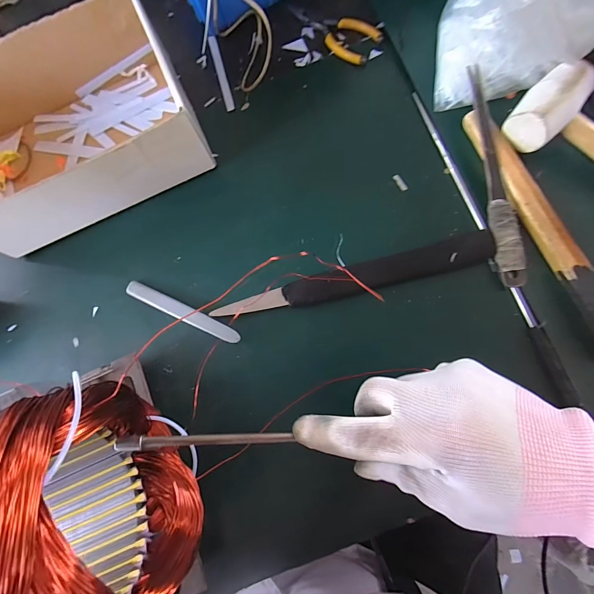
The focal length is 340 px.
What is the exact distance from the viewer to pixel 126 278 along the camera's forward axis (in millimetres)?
349

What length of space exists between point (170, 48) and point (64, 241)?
265 mm

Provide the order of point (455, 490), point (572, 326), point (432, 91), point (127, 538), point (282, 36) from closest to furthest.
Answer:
point (455, 490) → point (127, 538) → point (572, 326) → point (432, 91) → point (282, 36)

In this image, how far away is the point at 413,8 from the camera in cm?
36.9

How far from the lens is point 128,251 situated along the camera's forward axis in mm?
355

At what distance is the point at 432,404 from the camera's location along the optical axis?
180 millimetres

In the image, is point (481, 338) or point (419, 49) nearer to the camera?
point (481, 338)

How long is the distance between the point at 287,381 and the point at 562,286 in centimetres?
26.3

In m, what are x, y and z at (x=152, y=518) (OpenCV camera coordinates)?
(-0.100, 0.154, 0.233)

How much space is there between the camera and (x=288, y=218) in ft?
1.13

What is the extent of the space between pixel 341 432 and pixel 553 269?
0.26m

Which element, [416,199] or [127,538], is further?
[416,199]

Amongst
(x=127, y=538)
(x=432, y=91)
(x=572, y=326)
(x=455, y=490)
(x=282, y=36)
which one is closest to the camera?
(x=455, y=490)

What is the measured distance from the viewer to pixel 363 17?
385 mm

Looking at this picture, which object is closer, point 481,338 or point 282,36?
point 481,338

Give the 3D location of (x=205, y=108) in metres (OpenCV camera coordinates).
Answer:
(-0.104, -0.214, 0.381)

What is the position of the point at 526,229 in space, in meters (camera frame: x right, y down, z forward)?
(0.212, -0.062, 0.309)

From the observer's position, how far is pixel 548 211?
0.30 m

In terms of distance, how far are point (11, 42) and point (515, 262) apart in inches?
21.05

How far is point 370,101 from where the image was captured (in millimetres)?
363

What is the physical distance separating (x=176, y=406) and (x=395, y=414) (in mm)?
216

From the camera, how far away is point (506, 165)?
1.017ft

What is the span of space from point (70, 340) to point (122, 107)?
0.27m
